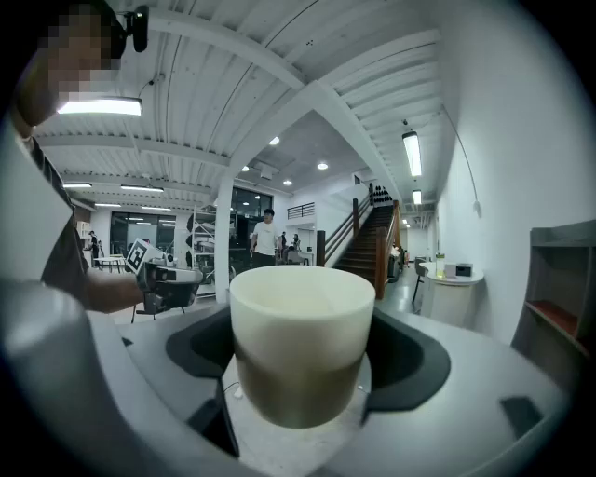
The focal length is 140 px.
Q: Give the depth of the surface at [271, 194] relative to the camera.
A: 864.1 cm or so.
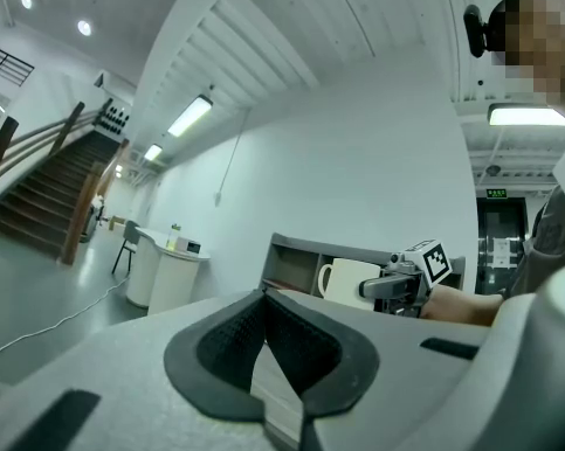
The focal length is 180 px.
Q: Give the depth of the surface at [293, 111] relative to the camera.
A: 141.0 cm or so.
